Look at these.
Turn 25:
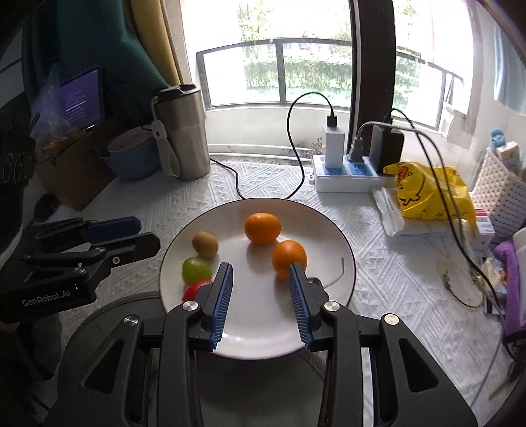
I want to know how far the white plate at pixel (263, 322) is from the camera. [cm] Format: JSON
{"answer_cm": 15.3}
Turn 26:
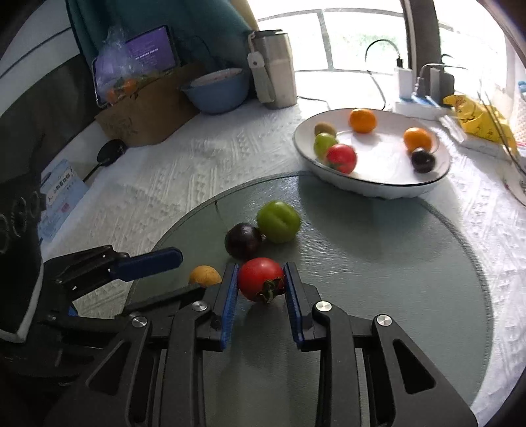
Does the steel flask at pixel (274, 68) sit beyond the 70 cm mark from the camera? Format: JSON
{"answer": false}
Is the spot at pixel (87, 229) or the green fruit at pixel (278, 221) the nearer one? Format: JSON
{"answer": "green fruit at pixel (278, 221)"}
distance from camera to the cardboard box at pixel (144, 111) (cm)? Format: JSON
{"answer_cm": 32.3}
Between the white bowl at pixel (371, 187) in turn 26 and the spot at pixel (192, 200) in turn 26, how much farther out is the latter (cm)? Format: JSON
{"answer_cm": 9.2}
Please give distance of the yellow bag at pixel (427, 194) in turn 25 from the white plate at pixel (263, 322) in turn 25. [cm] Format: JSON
{"answer_cm": 22.1}
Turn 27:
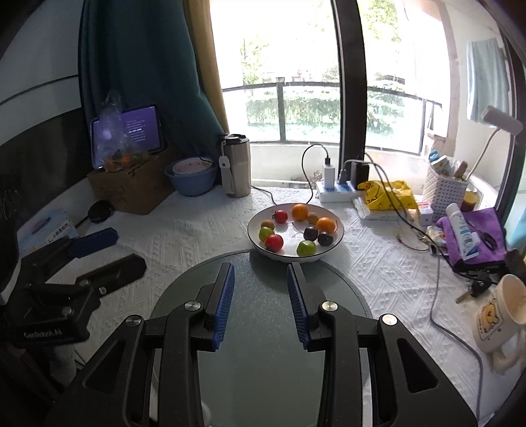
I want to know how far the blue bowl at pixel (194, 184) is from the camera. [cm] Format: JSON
{"answer_cm": 53.7}
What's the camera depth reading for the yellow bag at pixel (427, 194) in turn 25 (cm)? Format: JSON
{"answer_cm": 17.1}
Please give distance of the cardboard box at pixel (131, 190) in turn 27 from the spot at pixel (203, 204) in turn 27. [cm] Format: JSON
{"answer_cm": 20.6}
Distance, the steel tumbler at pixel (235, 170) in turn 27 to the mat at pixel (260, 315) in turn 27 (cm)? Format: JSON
{"answer_cm": 36.1}
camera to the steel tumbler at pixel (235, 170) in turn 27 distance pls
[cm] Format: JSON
{"answer_cm": 50.6}
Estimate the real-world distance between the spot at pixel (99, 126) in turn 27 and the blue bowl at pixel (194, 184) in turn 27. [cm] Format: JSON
{"answer_cm": 38.4}
